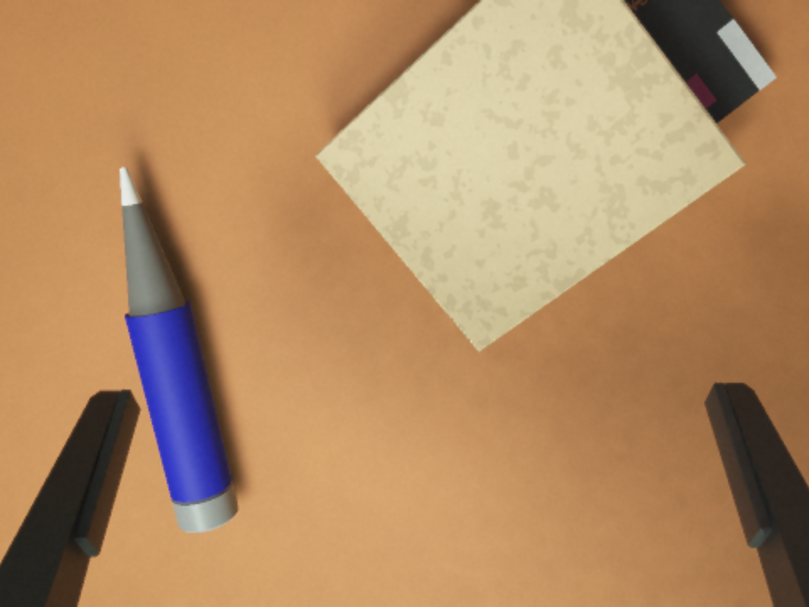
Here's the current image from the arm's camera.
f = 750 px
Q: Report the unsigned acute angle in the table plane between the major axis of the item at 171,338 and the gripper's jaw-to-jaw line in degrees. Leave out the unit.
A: 81
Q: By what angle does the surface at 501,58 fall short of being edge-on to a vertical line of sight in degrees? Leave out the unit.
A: 81
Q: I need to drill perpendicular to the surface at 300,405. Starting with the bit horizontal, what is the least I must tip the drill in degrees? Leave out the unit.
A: 90
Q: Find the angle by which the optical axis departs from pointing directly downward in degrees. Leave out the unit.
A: 16
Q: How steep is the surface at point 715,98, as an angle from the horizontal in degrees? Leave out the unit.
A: 0
